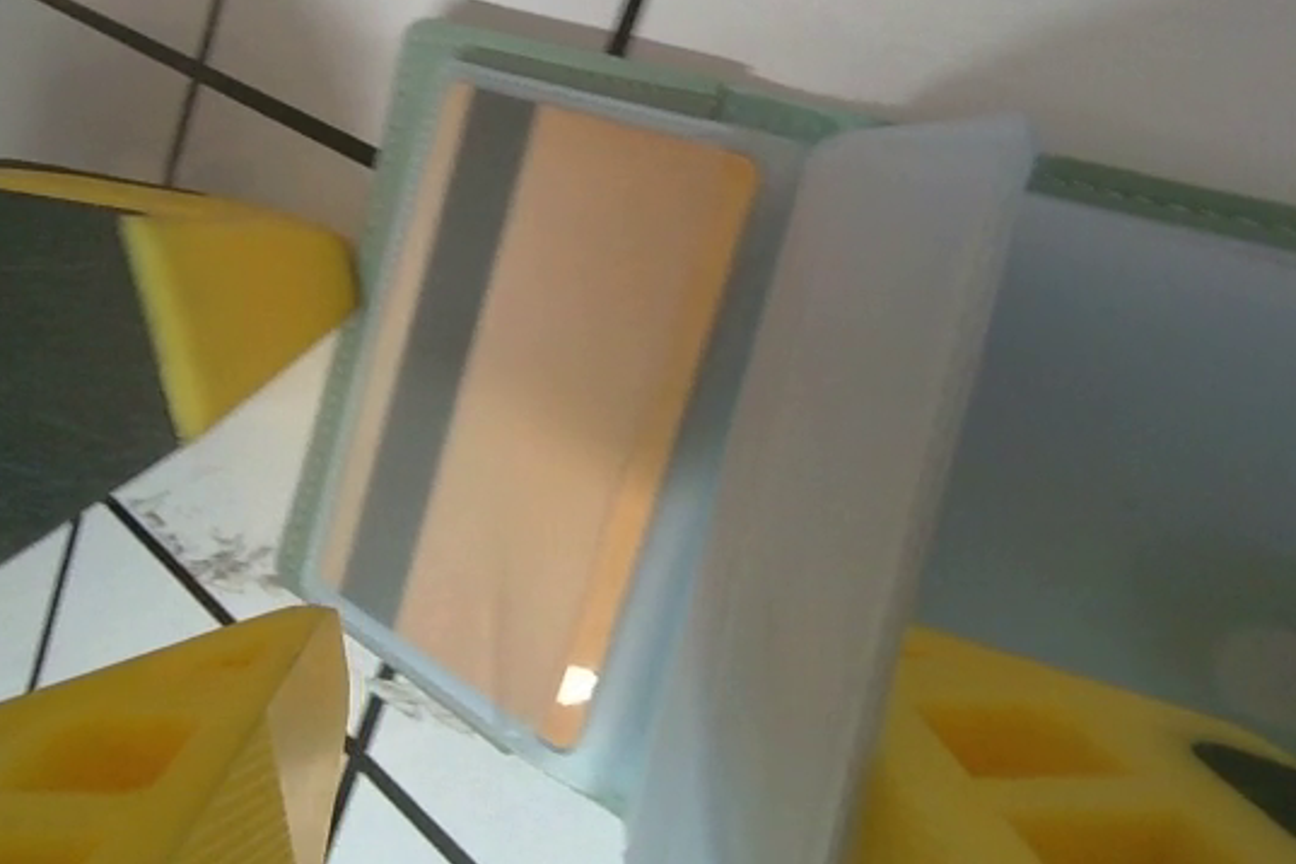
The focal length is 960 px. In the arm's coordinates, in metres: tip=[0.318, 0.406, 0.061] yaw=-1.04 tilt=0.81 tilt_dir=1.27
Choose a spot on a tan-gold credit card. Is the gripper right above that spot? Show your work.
Tan-gold credit card: at (570, 348)
Going straight down, the gripper lands at: (704, 593)
Offset right in the picture ≈ -0.019 m
Offset up in the picture ≈ 0.032 m
Picture right, in the arm's axes = (cos(yaw), sin(yaw)) = (cos(-1.04), sin(-1.04)) = (0.506, -0.862)
Picture up, in the arm's axes = (-sin(yaw), cos(yaw)) = (0.862, 0.506)
Move = offset right × picture right + offset up × picture up = -0.019 × (0.506, -0.862) + 0.032 × (0.862, 0.506) = (0.018, 0.033) m
Target = tip + move = (0.318, 0.406) + (0.018, 0.033) = (0.336, 0.439) m
Distance to move = √(0.018² + 0.033²) = 0.038 m
Lined up (within 0.02 m)? 0.038 ≥ 0.02, so no
